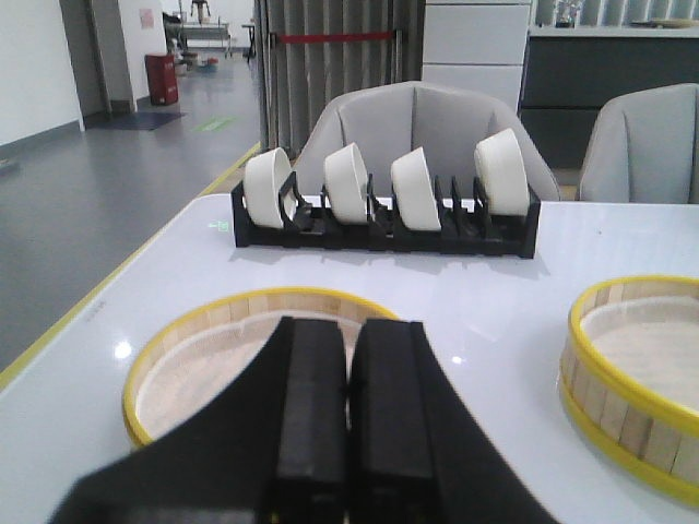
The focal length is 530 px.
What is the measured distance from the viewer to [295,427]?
0.257ft

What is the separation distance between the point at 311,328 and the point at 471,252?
0.623 m

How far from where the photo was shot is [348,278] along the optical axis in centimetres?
65.5

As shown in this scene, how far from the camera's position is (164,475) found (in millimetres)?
64

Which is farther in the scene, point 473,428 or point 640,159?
point 640,159

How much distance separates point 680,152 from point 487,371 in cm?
78.3

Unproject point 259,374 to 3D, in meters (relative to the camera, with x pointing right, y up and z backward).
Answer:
(-0.016, -0.023, -0.092)

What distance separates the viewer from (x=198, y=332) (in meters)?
0.470

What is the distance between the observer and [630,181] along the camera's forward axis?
3.309ft

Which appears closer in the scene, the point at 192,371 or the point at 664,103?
the point at 192,371

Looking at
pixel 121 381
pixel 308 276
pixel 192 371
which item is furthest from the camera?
pixel 308 276

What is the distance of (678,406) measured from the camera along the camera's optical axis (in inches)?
13.76

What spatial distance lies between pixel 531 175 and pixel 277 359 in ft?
3.012

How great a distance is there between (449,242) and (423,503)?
25.52 inches

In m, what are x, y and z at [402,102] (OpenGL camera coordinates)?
(0.101, 0.264, -1.045)

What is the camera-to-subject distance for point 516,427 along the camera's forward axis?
0.426 metres

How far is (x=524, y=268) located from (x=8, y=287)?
2359 millimetres

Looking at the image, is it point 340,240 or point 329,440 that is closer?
point 329,440

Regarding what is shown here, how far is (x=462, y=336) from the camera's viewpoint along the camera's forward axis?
1.773ft

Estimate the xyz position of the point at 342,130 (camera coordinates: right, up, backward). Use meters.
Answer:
(-0.015, 0.204, -1.020)

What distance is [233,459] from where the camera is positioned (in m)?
0.068

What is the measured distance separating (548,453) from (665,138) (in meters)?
0.840

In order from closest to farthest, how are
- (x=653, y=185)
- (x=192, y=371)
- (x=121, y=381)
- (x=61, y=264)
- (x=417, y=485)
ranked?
(x=417, y=485), (x=192, y=371), (x=121, y=381), (x=653, y=185), (x=61, y=264)
